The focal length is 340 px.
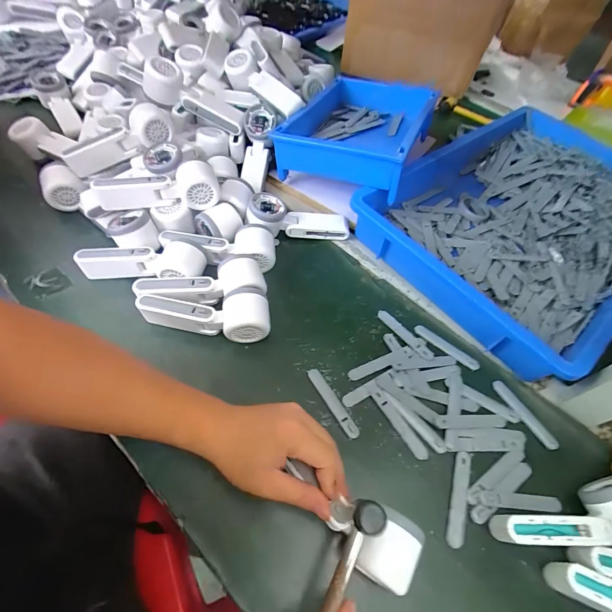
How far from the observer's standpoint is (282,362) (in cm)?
45.0

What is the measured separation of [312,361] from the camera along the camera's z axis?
454mm

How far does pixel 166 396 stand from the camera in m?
0.323

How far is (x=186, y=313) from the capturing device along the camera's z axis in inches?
16.92

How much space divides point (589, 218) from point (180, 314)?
68.0cm

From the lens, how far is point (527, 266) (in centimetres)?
54.4

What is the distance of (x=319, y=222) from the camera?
0.572 meters

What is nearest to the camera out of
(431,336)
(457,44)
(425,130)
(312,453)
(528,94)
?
(312,453)

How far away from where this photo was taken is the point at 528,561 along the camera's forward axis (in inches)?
13.77

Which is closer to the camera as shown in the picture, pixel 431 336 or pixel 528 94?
pixel 431 336

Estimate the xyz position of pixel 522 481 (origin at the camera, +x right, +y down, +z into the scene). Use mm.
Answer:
(245, 199, 387)

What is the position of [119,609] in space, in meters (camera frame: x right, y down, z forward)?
(-0.183, 0.298, 0.336)

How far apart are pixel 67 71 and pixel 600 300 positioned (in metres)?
1.124

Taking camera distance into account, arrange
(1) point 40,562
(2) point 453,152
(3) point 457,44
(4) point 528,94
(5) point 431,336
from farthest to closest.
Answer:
(4) point 528,94 > (3) point 457,44 > (2) point 453,152 > (5) point 431,336 > (1) point 40,562

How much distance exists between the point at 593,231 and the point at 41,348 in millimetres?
770

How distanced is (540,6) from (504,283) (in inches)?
90.21

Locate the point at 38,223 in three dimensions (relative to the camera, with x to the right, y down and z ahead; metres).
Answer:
(-0.442, -0.137, 0.565)

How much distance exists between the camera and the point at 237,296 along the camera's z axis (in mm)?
443

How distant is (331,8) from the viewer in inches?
41.67

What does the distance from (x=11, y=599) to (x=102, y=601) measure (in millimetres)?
76

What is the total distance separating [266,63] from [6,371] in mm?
654

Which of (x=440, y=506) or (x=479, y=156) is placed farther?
(x=479, y=156)

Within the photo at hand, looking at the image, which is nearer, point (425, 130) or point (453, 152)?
point (453, 152)
